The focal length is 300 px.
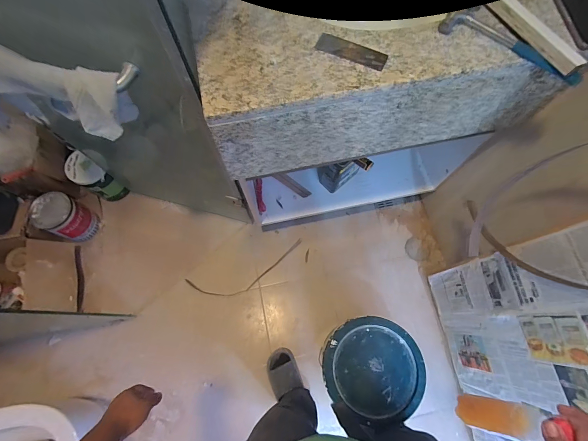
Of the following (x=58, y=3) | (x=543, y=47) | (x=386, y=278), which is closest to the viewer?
(x=543, y=47)

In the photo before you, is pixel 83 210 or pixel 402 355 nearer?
pixel 402 355

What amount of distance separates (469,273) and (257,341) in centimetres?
84.9

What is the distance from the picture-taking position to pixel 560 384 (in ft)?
2.298

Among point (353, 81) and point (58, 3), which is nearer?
point (353, 81)

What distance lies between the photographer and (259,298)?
1323 millimetres

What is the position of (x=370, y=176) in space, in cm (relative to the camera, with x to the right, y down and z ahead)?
(33.3, -19.2, 130.3)

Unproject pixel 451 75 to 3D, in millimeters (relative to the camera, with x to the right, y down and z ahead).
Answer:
(292, -269, 558)

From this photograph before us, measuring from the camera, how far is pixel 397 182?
132.8 centimetres

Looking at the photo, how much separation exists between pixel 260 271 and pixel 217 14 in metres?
1.006

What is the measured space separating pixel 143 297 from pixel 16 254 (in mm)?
538

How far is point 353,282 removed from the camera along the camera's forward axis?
1.377 meters

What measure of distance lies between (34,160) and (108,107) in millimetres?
988

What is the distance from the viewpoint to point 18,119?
1.137 metres

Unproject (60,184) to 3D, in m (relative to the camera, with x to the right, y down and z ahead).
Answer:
(-1.044, -0.160, 1.348)

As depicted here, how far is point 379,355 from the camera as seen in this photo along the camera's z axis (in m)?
0.950

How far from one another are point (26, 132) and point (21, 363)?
0.959m

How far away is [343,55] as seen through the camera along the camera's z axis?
566mm

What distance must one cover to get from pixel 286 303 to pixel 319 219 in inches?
16.21

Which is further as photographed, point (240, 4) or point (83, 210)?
point (83, 210)

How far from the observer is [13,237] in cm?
124.3

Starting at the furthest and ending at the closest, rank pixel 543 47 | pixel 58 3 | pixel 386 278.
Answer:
pixel 386 278
pixel 58 3
pixel 543 47

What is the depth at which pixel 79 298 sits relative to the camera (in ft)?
4.392
